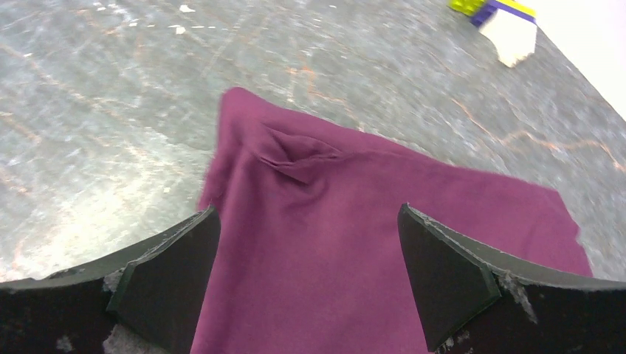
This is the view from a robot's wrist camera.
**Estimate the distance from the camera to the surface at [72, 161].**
The depth is 10.5 inches.

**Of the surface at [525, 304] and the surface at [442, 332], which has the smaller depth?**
The surface at [525, 304].

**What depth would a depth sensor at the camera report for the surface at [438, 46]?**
I'd estimate 14.6 inches.

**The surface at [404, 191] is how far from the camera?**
Maybe 9.5 inches.

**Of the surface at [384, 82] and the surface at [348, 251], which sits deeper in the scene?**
The surface at [384, 82] is more distant.

